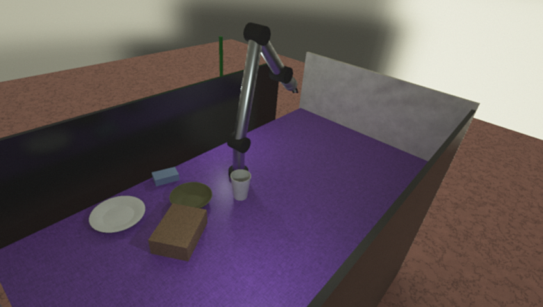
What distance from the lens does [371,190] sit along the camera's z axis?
4.725 ft

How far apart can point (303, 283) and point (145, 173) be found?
1.04 meters

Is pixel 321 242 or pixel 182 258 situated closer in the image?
pixel 182 258

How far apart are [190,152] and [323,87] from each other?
2.974ft

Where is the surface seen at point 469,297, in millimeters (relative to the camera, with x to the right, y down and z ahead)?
(1274, 927, 2010)

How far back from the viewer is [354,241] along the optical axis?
46.47 inches

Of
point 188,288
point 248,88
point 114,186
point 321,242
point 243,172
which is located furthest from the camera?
point 114,186

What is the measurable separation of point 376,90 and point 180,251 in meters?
1.31

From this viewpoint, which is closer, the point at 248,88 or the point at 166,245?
the point at 166,245

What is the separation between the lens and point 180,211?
114.8 cm

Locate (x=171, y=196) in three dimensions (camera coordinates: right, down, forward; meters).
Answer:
(-0.407, 0.173, 1.267)

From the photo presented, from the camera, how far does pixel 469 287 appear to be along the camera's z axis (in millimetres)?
2070

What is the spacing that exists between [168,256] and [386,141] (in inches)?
52.30

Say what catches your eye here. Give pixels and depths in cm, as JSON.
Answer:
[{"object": "cup", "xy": [240, 187], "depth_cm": 126.8}, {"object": "plate", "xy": [116, 213], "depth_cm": 120.2}, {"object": "box", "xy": [178, 232], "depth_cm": 106.5}, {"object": "bowl", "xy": [191, 194], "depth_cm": 132.3}]

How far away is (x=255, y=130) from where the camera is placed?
6.010 ft

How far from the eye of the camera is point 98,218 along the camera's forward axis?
3.837 feet

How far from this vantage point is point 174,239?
3.408 ft

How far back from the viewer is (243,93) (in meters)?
1.25
